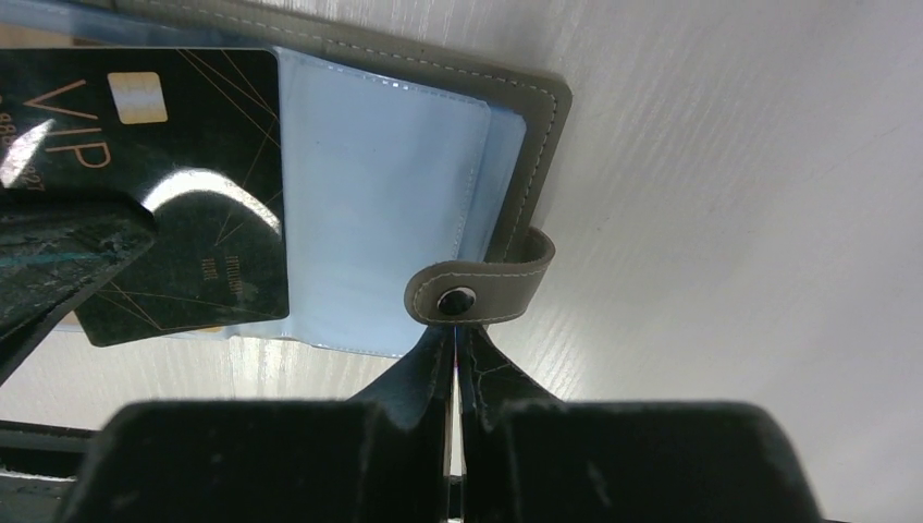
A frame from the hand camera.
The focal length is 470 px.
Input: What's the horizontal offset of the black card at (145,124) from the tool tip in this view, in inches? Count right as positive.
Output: -2.6
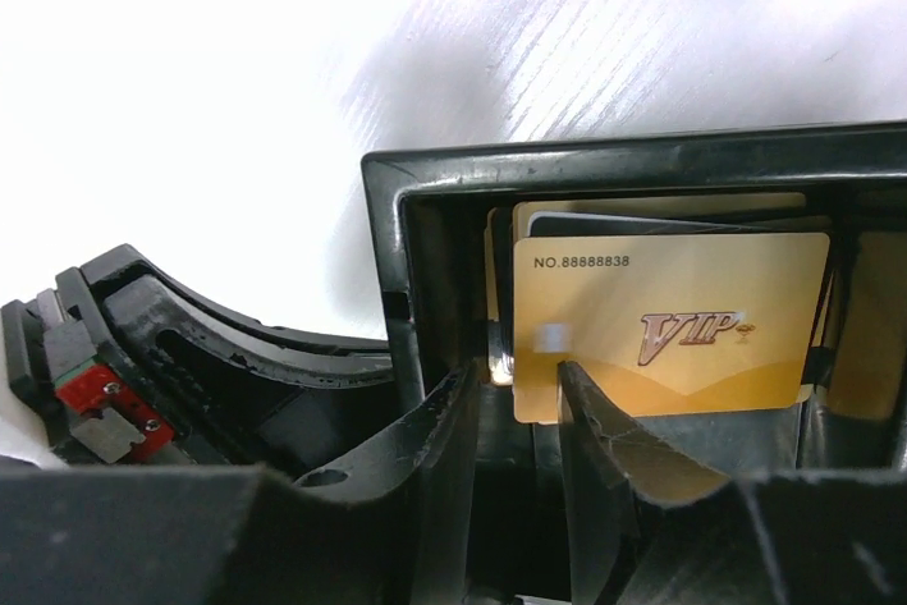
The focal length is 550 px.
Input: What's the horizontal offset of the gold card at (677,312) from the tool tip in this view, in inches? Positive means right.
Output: +1.6
